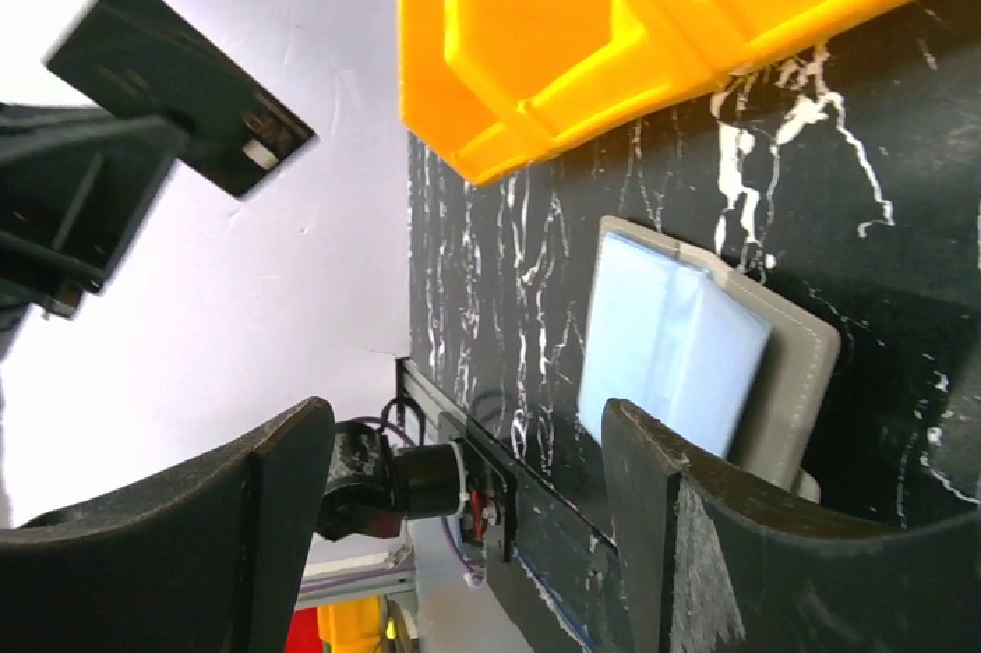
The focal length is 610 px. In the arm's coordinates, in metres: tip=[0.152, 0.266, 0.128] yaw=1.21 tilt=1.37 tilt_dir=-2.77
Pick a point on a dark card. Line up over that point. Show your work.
Dark card: at (134, 56)
Spot straight below the gripper: (732, 396)
Error right in the picture ~ -0.111 m
Error up in the picture ~ 0.118 m
Picture right, in the arm's axes = (cos(yaw), sin(yaw)) = (cos(1.21), sin(1.21)) = (0.353, 0.936)
Picture up, in the arm's axes = (-sin(yaw), cos(yaw)) = (-0.936, 0.353)
Move = error right * picture right + error up * picture up = -0.111 * (0.353, 0.936) + 0.118 * (-0.936, 0.353) = (-0.150, -0.062) m
Goal = tip + move = (0.152, 0.266) + (-0.150, -0.062) = (0.002, 0.204) m
Distance to move = sqrt((-0.150)**2 + (-0.062)**2) = 0.162 m
Lined up before the move (within 0.02 m)? 0.162 >= 0.02, so no
